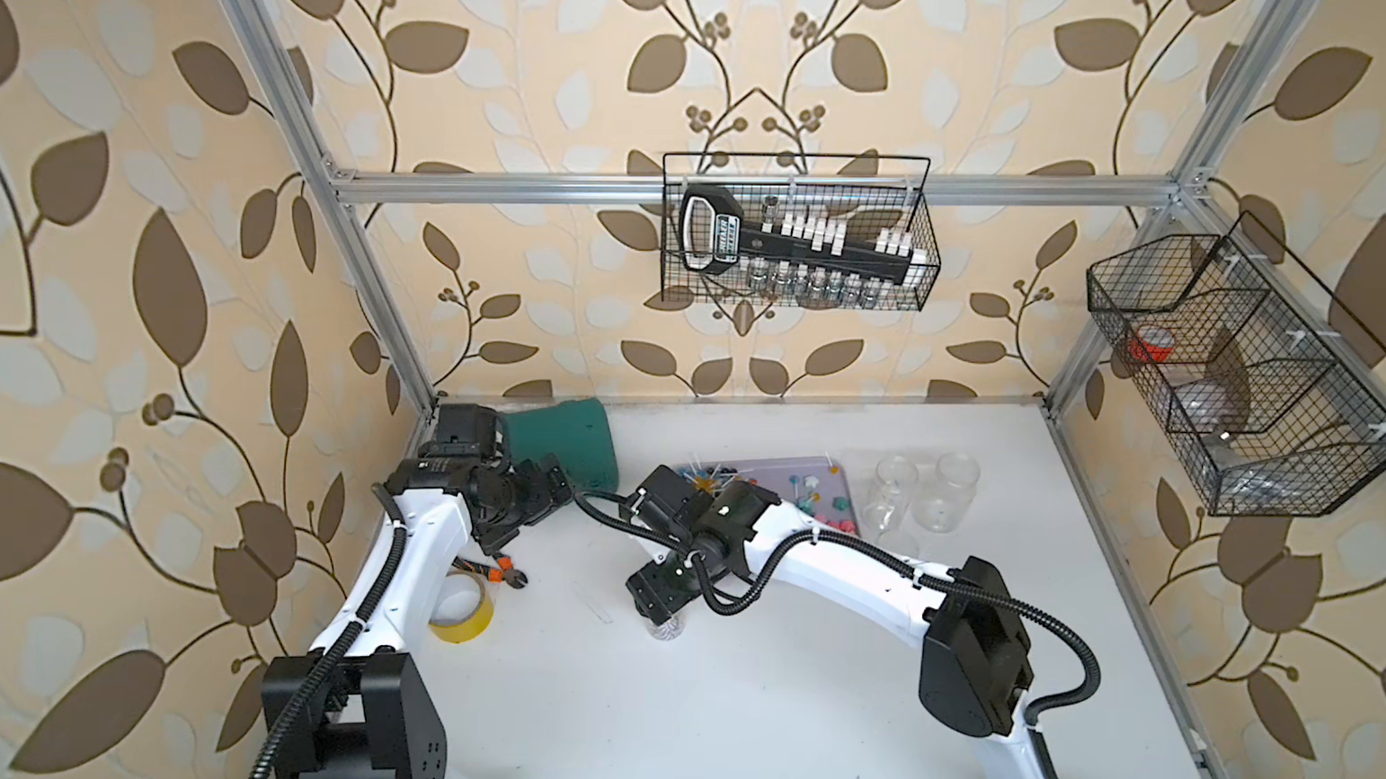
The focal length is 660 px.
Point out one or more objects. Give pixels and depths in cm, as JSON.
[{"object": "red item in basket", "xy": [1155, 347], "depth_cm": 82.5}, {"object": "black socket set rack", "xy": [793, 259], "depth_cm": 87.1}]
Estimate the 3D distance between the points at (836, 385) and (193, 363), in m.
0.953
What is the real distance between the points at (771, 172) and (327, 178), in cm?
61.5
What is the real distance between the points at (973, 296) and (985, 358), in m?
0.142
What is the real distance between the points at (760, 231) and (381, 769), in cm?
71.8
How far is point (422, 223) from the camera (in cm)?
99.6
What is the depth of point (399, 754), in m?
0.436
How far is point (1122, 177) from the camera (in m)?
0.928
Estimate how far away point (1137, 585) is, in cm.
104.0
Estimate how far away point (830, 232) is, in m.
0.836
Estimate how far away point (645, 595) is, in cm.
77.9
